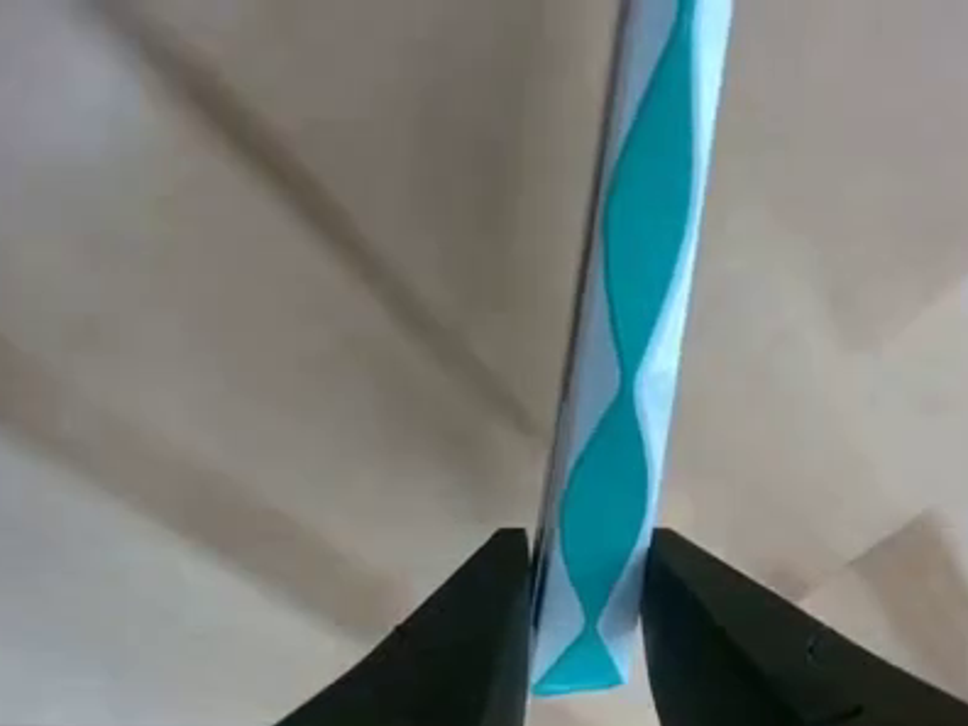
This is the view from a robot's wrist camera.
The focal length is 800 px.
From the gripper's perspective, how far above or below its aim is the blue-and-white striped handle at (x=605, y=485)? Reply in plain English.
Roughly 0.017 m up.
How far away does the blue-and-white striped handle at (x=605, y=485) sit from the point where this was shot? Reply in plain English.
Somewhere near 0.094 m.
